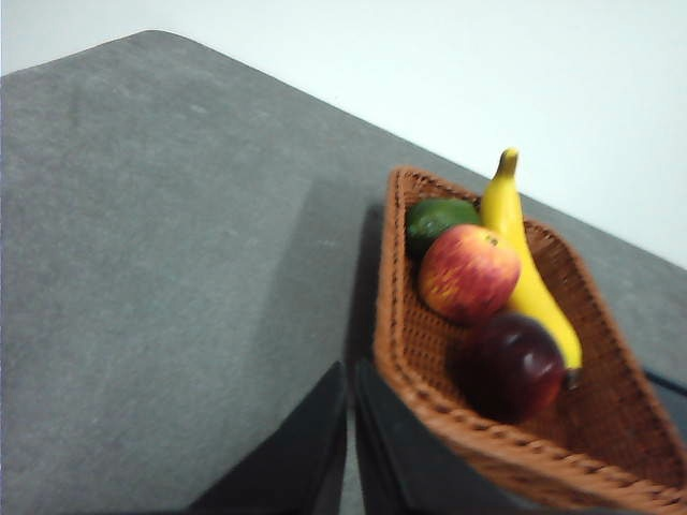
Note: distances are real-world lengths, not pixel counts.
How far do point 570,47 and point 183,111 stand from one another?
0.490 metres

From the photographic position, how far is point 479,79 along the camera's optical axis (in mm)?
668

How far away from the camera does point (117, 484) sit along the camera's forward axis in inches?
8.04

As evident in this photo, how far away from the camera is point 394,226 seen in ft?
1.151

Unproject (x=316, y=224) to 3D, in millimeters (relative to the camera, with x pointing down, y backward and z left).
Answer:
(-30, -432, 31)

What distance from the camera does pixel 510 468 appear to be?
262mm

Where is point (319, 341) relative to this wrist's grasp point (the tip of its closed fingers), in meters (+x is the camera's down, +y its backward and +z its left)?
(0.025, -0.195, 0.022)

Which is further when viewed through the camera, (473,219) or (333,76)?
(333,76)

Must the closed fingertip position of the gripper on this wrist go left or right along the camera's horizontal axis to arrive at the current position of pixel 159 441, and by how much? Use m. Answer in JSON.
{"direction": "left", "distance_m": 0.089}

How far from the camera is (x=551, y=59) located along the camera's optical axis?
0.644 metres

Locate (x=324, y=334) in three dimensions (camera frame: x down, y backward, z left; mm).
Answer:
(51, -326, 18)

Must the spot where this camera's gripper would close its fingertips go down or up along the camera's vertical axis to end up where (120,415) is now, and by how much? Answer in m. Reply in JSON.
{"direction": "down", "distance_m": 0.044}

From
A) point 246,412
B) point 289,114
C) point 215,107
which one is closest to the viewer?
point 246,412

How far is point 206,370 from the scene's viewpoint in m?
0.266

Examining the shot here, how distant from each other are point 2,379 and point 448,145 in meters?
0.630

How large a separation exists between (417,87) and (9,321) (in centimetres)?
58.0

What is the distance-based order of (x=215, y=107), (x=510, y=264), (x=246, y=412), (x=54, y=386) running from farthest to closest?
(x=215, y=107) → (x=510, y=264) → (x=246, y=412) → (x=54, y=386)

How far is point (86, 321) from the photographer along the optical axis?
0.259 m

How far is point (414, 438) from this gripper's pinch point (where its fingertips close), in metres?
0.041

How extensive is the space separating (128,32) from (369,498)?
74.7cm

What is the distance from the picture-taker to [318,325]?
13.00 inches

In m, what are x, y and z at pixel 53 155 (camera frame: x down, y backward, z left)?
(-0.075, -0.356, 0.217)

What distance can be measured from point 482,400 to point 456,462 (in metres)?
0.235

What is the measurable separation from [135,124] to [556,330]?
1.287 ft

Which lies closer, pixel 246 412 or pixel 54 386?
pixel 54 386

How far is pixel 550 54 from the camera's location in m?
0.640

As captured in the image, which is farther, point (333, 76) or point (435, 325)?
point (333, 76)
